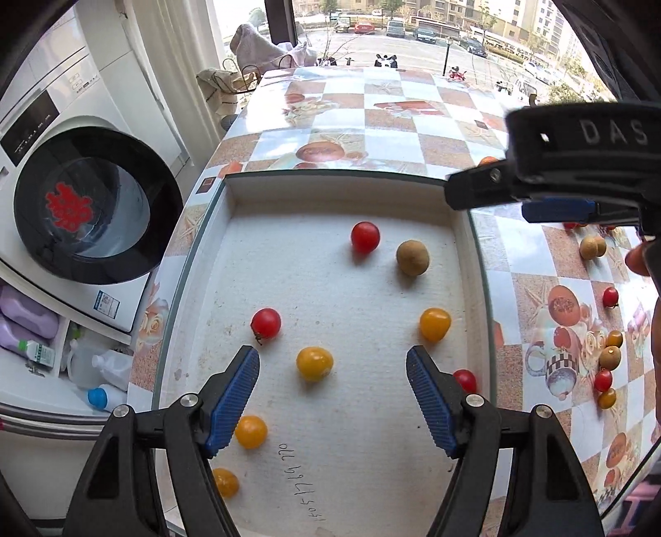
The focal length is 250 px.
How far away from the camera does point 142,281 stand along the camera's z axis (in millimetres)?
768

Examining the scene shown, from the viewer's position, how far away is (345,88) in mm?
333

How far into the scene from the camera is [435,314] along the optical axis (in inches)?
6.02

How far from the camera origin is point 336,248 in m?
0.197

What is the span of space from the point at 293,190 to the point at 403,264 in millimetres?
115

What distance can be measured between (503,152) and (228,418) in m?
0.391

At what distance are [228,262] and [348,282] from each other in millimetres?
100

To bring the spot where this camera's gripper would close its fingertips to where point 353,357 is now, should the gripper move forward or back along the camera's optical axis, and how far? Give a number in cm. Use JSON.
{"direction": "forward", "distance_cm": 3.0}

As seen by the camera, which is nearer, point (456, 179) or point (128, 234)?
point (456, 179)

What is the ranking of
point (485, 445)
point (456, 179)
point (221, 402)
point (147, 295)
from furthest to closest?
point (147, 295) → point (456, 179) → point (221, 402) → point (485, 445)

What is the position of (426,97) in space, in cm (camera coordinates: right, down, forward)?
(15.3, -30.3, 31.6)

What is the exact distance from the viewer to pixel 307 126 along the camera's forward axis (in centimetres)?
28.3

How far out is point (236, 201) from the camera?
0.223 m

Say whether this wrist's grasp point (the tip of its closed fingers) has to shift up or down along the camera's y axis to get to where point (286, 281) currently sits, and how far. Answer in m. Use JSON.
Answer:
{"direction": "up", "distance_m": 0.036}

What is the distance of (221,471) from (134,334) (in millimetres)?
925

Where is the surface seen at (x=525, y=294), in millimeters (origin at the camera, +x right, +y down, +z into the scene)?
(167, 10, 175)

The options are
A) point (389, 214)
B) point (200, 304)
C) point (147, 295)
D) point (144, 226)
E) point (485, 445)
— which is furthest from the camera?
point (147, 295)

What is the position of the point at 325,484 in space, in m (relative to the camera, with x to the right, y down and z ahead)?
(-0.005, 0.128, 0.125)

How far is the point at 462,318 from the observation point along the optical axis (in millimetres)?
169

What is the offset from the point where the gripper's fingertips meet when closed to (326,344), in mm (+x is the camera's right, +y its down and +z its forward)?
(-4, 6, 35)

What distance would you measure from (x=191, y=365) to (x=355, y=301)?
133 millimetres

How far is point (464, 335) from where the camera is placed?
164 mm

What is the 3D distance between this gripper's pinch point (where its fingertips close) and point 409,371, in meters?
0.042

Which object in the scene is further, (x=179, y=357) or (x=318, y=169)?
(x=318, y=169)

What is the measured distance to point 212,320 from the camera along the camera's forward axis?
0.583ft

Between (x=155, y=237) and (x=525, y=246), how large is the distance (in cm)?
70.8

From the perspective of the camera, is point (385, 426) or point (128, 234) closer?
point (385, 426)
